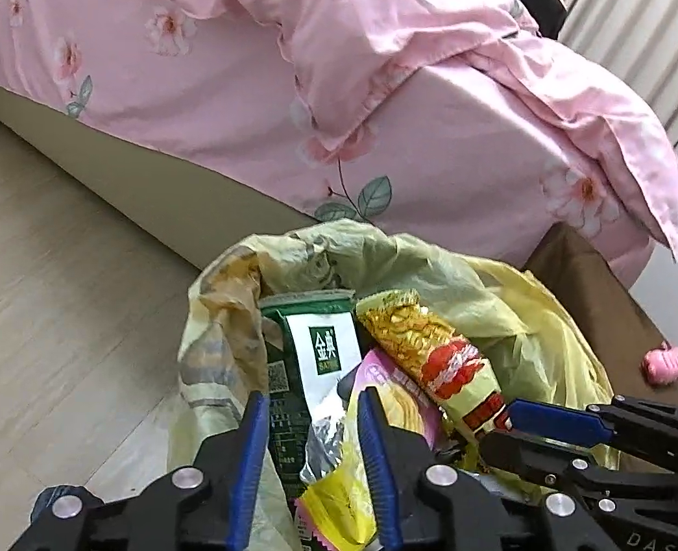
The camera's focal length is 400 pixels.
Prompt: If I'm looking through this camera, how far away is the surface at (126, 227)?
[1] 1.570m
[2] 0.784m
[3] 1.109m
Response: 2

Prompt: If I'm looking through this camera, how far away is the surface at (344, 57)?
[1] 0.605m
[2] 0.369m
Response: 2

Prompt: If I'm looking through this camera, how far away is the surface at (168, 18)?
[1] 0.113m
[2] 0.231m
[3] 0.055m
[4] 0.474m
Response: 4

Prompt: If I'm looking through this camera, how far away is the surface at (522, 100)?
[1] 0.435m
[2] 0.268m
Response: 1

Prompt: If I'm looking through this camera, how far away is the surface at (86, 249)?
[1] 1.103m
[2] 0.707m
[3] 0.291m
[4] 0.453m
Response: 2

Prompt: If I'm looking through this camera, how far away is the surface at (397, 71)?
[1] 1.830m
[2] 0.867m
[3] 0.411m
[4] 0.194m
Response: 3

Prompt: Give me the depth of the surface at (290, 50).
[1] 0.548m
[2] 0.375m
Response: 2

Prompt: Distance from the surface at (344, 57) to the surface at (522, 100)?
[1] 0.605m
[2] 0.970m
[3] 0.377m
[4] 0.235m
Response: 4

